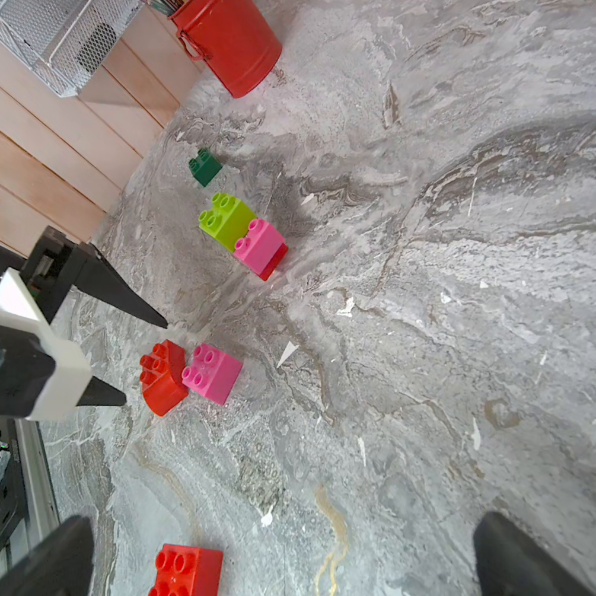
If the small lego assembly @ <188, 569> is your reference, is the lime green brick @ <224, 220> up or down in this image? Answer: up
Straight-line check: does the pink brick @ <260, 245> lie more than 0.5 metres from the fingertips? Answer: no
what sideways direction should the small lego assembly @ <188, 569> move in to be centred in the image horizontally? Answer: right
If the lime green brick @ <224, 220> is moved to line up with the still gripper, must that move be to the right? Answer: yes
